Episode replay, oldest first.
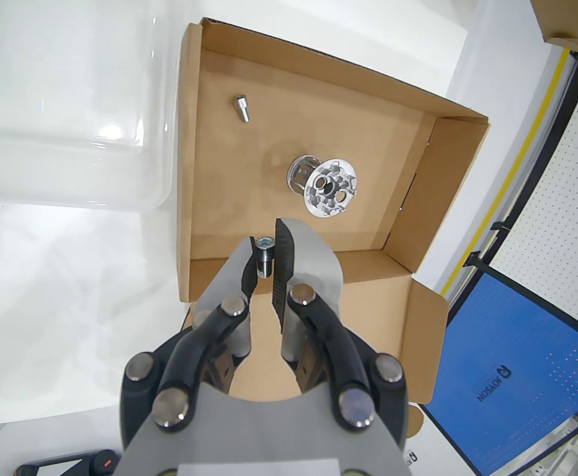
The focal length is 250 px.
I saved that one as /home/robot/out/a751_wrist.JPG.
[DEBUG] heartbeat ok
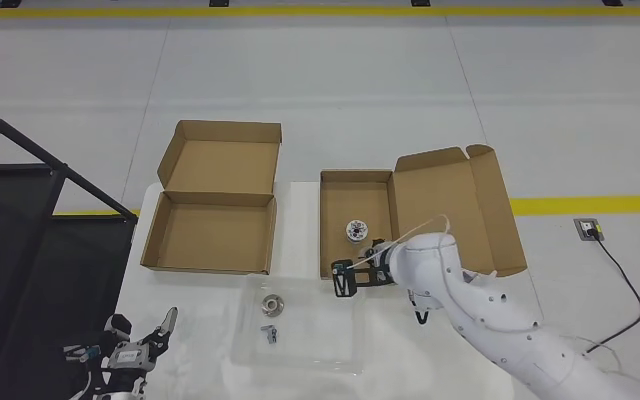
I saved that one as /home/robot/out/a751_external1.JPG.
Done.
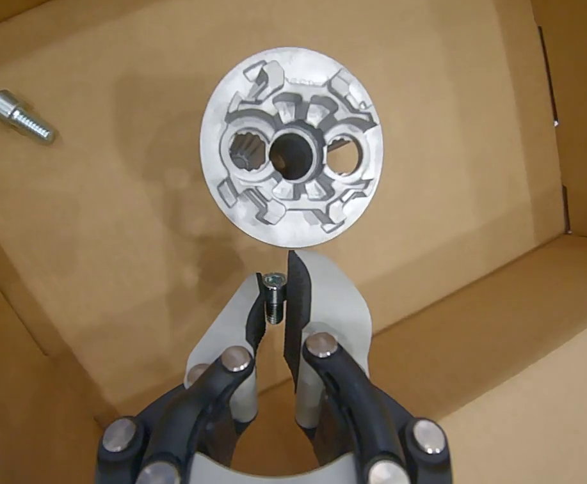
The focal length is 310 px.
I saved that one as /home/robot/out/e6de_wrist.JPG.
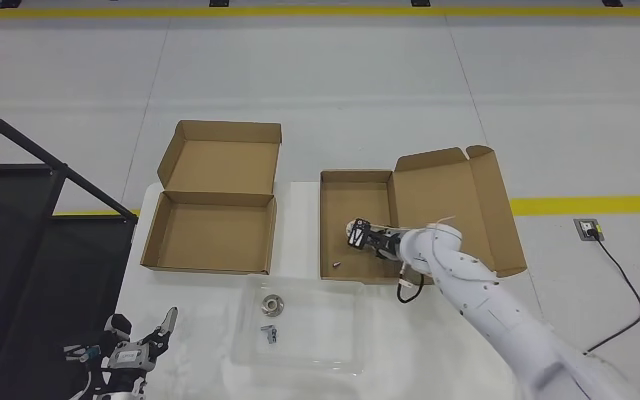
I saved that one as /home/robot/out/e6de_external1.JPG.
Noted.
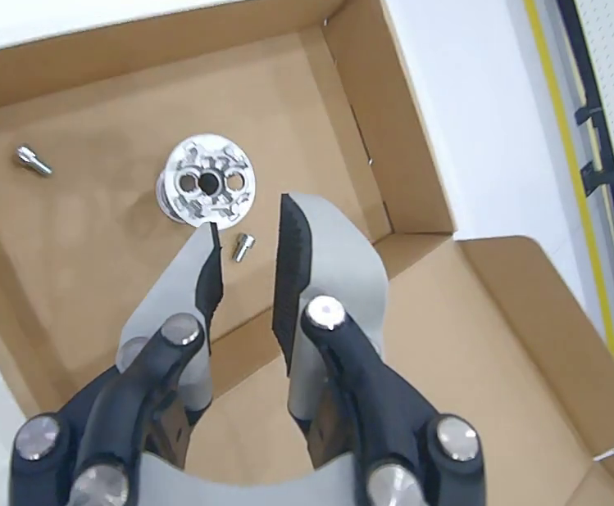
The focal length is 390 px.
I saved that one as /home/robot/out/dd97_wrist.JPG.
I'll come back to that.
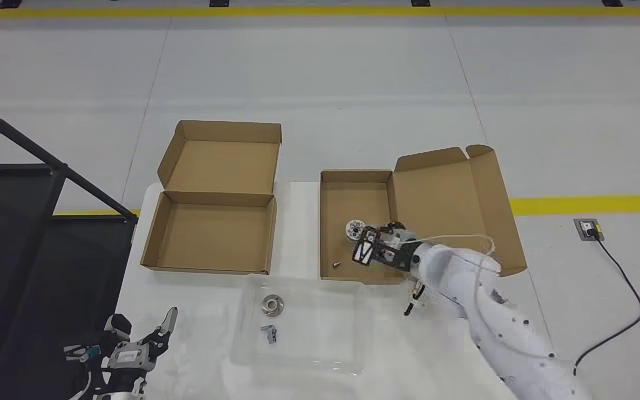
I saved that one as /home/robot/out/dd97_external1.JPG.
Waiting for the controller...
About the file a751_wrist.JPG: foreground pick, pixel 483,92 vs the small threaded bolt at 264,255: small threaded bolt at 264,255
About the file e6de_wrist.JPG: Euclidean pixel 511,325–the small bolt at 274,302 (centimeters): 14
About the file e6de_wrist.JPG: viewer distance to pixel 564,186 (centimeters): 19
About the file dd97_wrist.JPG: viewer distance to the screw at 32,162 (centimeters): 21
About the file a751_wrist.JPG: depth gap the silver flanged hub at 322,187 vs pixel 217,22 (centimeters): 11
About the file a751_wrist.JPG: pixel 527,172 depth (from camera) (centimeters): 150
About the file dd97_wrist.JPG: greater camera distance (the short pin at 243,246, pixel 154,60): short pin at 243,246
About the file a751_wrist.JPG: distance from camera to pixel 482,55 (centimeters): 107
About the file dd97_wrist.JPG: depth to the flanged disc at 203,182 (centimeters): 23
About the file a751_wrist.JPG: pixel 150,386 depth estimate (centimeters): 6
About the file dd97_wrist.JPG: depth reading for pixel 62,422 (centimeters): 7
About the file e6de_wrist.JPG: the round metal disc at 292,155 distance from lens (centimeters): 10
